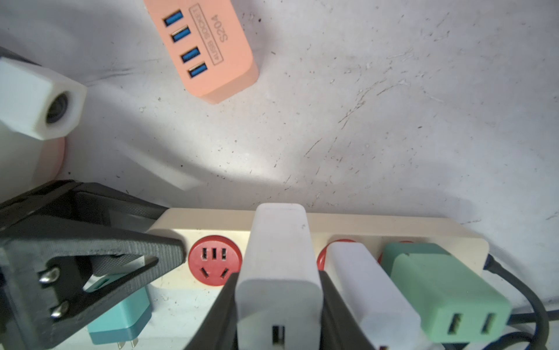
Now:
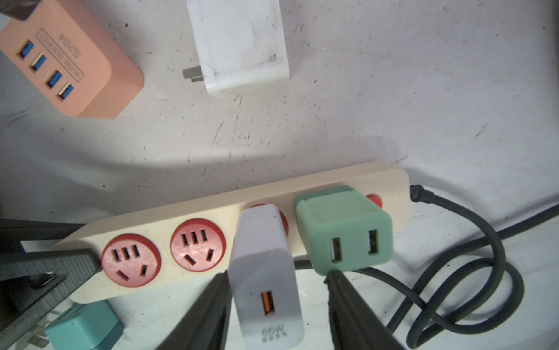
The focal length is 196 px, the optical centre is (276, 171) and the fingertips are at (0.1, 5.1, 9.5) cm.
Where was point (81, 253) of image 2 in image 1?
[174, 244]
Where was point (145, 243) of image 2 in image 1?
[234, 248]
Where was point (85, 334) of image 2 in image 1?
[124, 314]
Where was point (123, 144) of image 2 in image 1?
[216, 131]
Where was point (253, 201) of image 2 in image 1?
[343, 235]
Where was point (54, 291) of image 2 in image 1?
[142, 274]
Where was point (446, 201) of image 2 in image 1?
[510, 274]
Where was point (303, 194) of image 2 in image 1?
[393, 242]
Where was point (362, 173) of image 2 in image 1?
[449, 233]
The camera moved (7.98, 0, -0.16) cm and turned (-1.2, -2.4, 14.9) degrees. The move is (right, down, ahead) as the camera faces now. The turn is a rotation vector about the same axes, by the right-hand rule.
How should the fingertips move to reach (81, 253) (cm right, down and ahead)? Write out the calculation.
Match in image 1: (174, 244)
Lens distortion: small
Corrected for the turn = (174, 244) rotated by (1.2, 2.4, -14.9) degrees = (206, 260)
Parallax in x = 206 - 81 = 125 px
Pixels from centre = 206 - 276 = -70 px
Depth = (focal length * move right - pixels from centre * move ahead) / parallax = (196 * 7.98 - (-70) * (-0.16)) / 125 = (1564.08 - 11.2) / 125 = 1552.88 / 125 = 12.4 cm
Right of the camera ~ -12.4 cm
Down from the camera ~ 4.9 cm
Offset = (right, down, depth) - fingertips = (-12.4, 4.9, 12.4) - (0.1, 5.1, 9.5) = (-12.5, -0.2, 2.9) cm
If I closed now, would that point be between the fingertips? no
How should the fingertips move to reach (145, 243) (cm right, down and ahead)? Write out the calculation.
Match in image 1: (234, 248)
Lens distortion: small
Corrected for the turn = (234, 248) rotated by (1.2, 2.4, -14.9) degrees = (263, 250)
Parallax in x = 263 - 145 = 118 px
Pixels from centre = 263 - 276 = -13 px
Depth = (focal length * move right - pixels from centre * move ahead) / parallax = (196 * 7.98 - (-13) * (-0.16)) / 118 = (1564.08 - 2.08) / 118 = 1562 / 118 = 13.2 cm
Right of the camera ~ -8.8 cm
Down from the camera ~ 4.5 cm
Offset = (right, down, depth) - fingertips = (-8.8, 4.5, 13.2) - (0.1, 5.1, 9.5) = (-8.9, -0.6, 3.7) cm
If I closed now, would that point be between the fingertips? no
